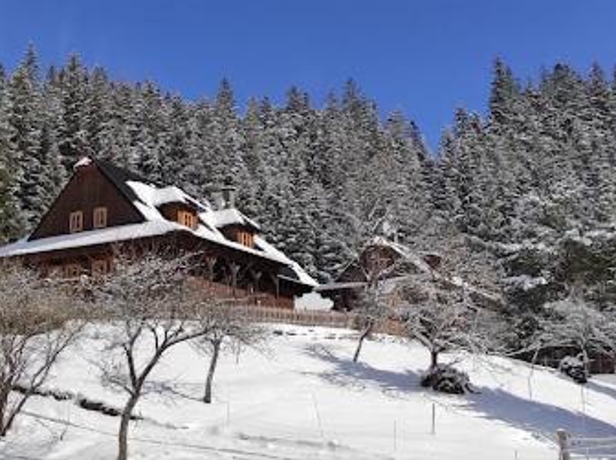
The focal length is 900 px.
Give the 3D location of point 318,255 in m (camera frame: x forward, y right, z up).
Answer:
(72.77, 0.68, -2.02)

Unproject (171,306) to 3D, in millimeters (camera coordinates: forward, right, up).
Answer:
(28497, -4396, -2463)

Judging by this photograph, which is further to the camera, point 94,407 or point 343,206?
point 343,206

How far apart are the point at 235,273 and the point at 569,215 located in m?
20.4

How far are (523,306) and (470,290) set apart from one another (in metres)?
13.2

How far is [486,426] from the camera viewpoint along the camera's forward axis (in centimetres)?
3458

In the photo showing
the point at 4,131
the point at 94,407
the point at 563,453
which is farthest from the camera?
the point at 4,131

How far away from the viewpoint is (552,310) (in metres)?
52.3

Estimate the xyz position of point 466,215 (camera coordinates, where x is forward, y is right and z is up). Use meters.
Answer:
(72.78, 12.30, 1.23)

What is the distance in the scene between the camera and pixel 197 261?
4865 centimetres

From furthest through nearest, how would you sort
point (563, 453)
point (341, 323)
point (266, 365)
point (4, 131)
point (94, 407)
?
point (4, 131) → point (341, 323) → point (266, 365) → point (94, 407) → point (563, 453)

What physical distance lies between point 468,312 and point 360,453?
58.3 ft

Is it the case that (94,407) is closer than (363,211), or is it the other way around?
(94,407)

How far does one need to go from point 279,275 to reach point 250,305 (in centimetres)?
1000

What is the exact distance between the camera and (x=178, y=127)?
2990 inches

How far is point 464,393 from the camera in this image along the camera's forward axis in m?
40.3

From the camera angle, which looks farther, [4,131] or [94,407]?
[4,131]

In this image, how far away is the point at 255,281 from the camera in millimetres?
56068

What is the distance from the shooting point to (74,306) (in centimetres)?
3075

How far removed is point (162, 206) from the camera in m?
50.8

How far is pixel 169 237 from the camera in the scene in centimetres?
4723

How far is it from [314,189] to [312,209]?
3.85 metres

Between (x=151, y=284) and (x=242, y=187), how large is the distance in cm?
4023
